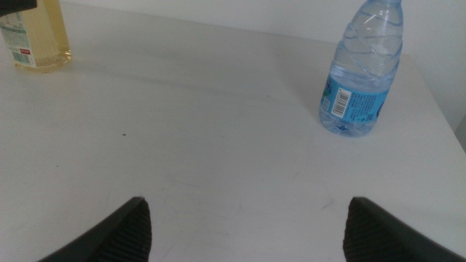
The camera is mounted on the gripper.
Measured only along the gripper's pointing direction, how far away from the fingertips is the bottle seen at x=368, y=53? Round it. Answer in a sentence. Answer: The remaining forward travel before the fingers are even with the bottle seen at x=368, y=53 is 0.22 m.
Which direction, left or right, aligns the end effector with the bottle seen at x=368, y=53? Answer in a sentence. Answer: Relative to the gripper, the bottle seen at x=368, y=53 is on the right.
Which way, up or down in the wrist camera picture, should the jaws move so they point straight at the bottle seen at x=368, y=53? Answer in a sentence. Answer: Per the wrist feed, pointing the jaws at the bottle seen at x=368, y=53 needs a move up.
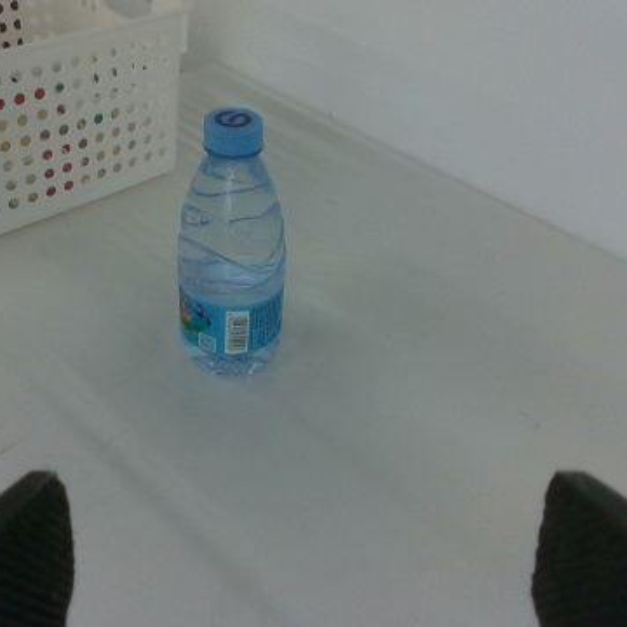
Measured only along the gripper's pointing direction, how far away from the fingertips is the bottle? Round it. Answer in a sentence. Answer: The remaining forward travel before the fingers are even with the bottle is 0.32 m.
Which direction, left or right, aligns the end effector with the ribbed blue cap? Answer in a sentence. Answer: Relative to the gripper, the ribbed blue cap is on the left.
Which way, up or down in the wrist camera picture, should the jaws move so they point straight at the ribbed blue cap? Answer in a sentence. Answer: Per the wrist feed, pointing the jaws at the ribbed blue cap needs a move up.
